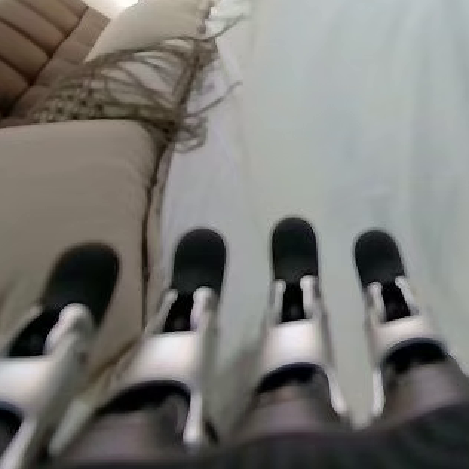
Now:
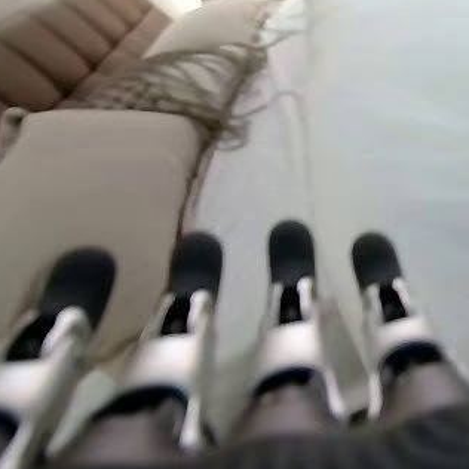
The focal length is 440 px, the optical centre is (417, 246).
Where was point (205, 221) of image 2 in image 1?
[171, 228]
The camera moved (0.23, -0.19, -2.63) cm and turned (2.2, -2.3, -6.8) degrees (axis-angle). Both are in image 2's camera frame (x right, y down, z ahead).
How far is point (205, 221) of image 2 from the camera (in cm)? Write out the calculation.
Same point in image 1: (171, 228)
Lens distortion: small
Corrected for the turn = (171, 228) rotated by (-2.2, 2.3, 6.8) degrees = (197, 218)
Parallax in x = 197 − 205 = -8 px, too small to triangulate
Estimated depth ≈ 62.8 cm
